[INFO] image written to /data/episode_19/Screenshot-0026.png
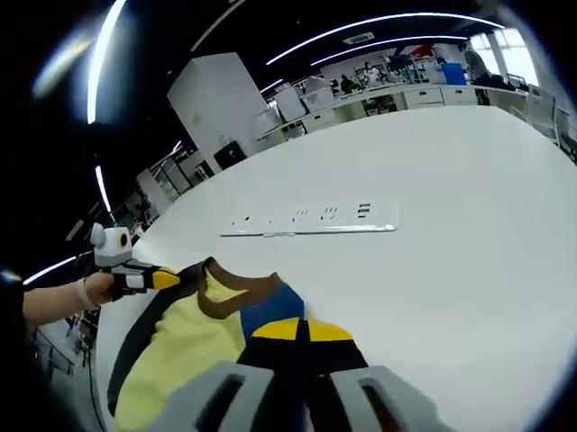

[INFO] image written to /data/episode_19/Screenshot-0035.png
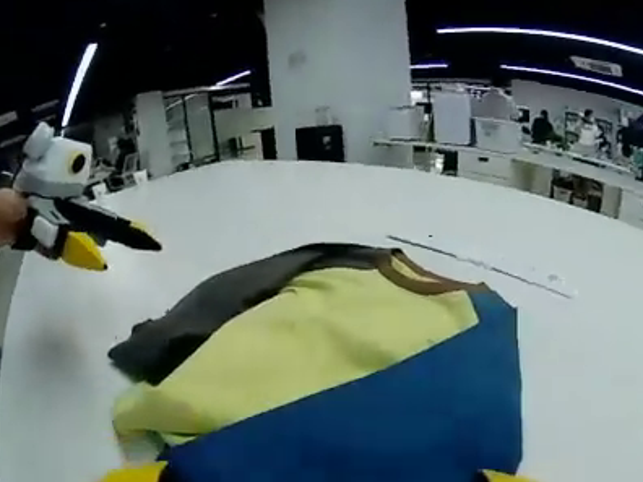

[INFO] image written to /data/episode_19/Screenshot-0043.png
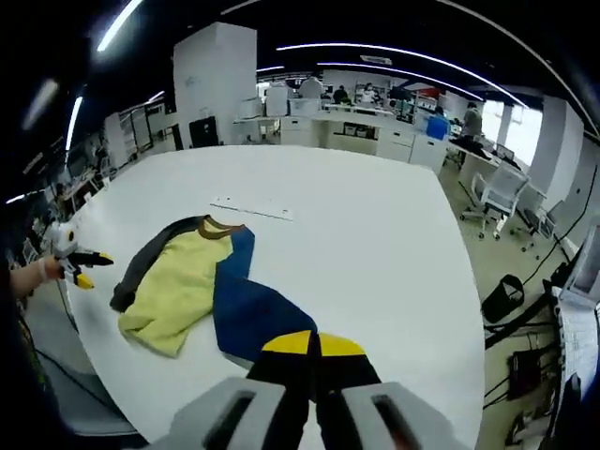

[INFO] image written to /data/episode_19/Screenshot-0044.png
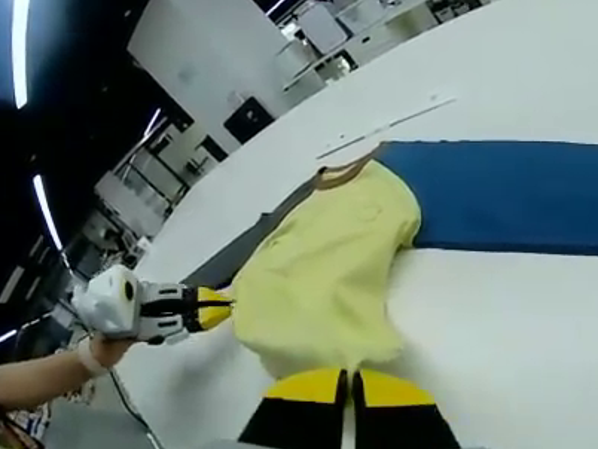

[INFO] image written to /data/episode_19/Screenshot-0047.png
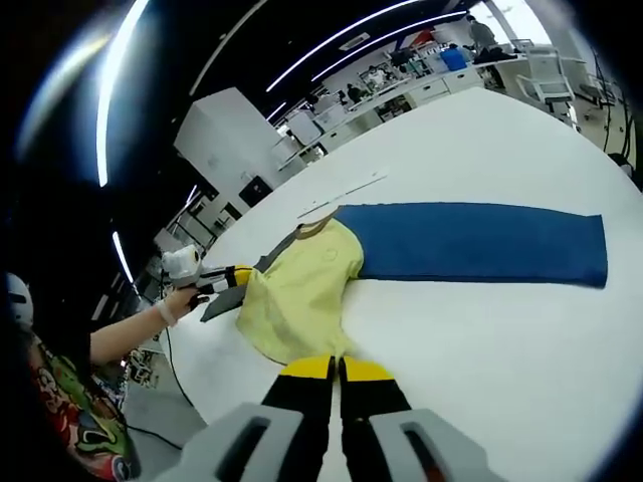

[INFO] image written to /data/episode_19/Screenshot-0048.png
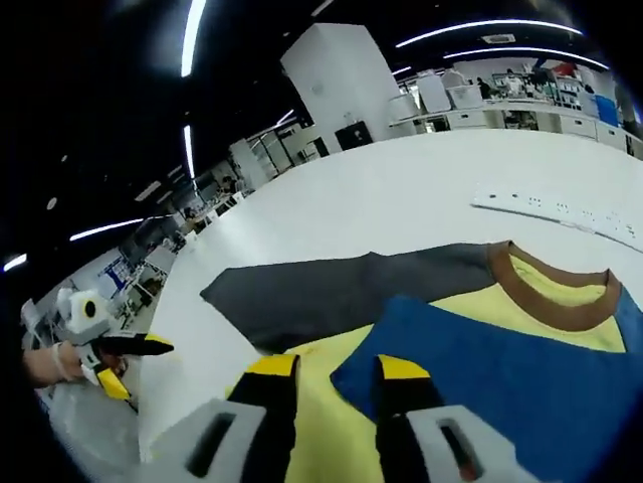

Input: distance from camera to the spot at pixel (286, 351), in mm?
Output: 165
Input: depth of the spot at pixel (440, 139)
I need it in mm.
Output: 570
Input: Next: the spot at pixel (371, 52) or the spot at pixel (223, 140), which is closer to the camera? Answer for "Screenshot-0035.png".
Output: spot at pixel (371, 52)
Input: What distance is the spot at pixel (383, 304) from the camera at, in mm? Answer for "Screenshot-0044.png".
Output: 245
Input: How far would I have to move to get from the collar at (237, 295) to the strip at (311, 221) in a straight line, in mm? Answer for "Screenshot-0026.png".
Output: 127
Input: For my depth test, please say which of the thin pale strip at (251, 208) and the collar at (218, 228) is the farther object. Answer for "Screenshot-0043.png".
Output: thin pale strip
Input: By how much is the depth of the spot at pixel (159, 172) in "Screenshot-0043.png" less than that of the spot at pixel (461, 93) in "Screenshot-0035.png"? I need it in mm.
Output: 1313
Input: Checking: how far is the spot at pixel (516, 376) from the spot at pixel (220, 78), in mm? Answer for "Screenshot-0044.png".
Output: 3148
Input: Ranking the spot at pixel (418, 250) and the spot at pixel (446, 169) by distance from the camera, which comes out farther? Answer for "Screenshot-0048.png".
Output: spot at pixel (446, 169)
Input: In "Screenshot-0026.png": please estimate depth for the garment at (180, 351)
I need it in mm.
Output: 148
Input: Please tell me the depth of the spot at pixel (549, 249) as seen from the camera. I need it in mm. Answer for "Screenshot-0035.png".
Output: 473
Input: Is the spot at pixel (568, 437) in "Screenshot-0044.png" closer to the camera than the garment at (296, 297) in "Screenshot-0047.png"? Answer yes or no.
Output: Yes.
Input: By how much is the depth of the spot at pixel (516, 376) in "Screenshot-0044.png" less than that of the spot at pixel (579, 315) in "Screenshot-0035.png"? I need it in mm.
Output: 167
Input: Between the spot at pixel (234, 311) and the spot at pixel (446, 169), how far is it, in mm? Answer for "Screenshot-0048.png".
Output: 439
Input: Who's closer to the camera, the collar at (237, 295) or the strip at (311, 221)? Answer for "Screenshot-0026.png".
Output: collar
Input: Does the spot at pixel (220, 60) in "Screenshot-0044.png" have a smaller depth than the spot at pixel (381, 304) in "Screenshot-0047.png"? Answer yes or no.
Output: No.
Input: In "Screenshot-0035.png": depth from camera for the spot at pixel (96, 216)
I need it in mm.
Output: 337
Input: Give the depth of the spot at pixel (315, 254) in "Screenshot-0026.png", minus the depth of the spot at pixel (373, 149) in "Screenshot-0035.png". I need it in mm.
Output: -2737
